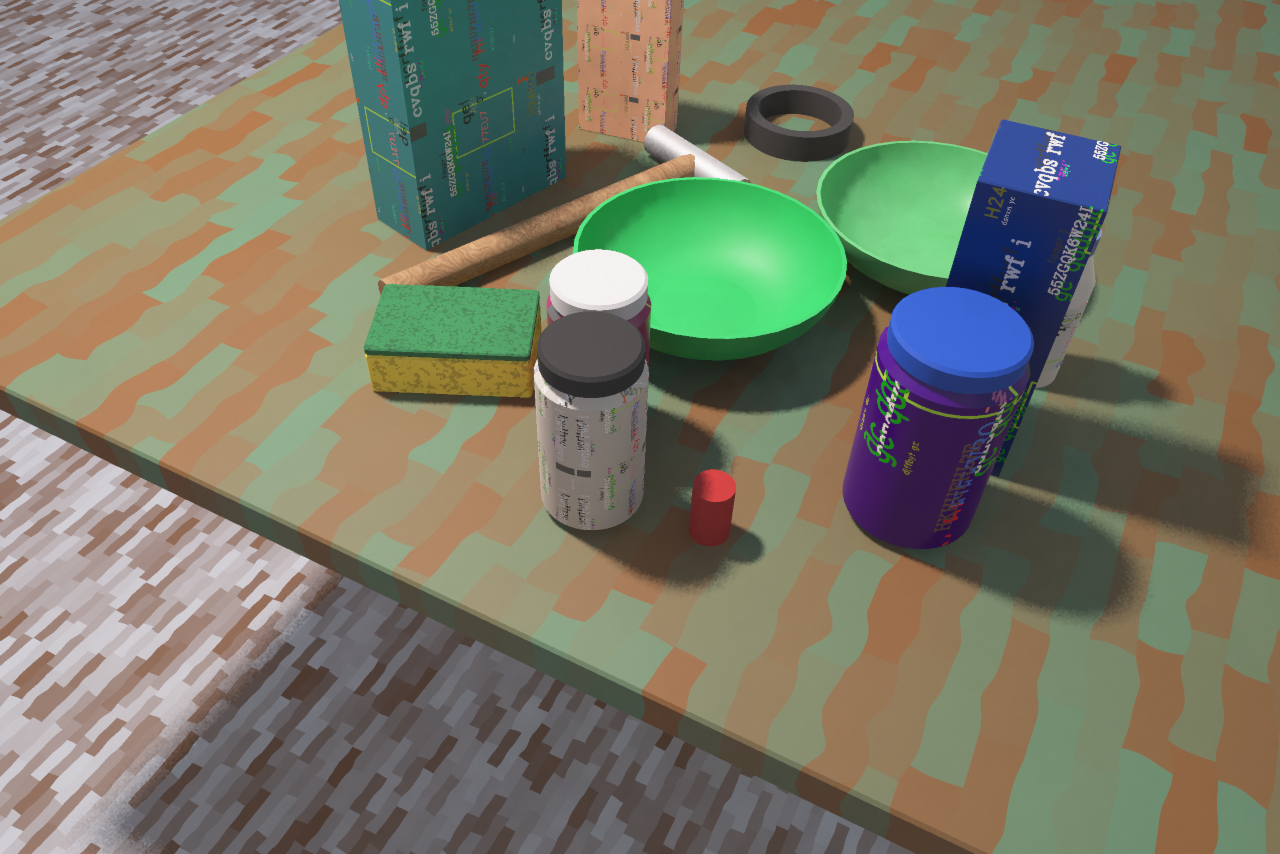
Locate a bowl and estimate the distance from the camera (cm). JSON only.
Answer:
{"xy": [722, 263], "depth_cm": 79.5}

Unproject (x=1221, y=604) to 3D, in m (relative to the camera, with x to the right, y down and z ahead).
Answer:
(0.333, 0.102, 0.588)

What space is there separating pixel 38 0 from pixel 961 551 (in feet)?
9.61

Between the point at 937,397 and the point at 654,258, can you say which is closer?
the point at 937,397

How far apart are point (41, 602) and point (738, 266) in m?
1.09

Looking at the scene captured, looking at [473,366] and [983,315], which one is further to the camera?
[473,366]

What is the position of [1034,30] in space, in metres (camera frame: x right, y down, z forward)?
(0.432, -0.434, 1.125)

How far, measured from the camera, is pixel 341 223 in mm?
829

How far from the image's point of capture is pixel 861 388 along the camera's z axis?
0.71m

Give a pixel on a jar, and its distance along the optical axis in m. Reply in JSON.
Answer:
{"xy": [935, 415], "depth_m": 0.528}

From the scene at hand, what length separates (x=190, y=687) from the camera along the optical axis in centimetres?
127.3

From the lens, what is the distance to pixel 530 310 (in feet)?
2.28

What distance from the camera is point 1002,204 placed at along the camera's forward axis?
1.746 feet

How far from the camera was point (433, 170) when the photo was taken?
0.77 metres

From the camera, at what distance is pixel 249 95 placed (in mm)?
973

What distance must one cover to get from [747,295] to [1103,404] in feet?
0.85

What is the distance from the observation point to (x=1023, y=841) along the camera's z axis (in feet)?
1.60

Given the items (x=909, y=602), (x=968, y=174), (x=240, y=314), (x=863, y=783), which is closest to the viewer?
(x=863, y=783)

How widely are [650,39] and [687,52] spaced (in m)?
0.21
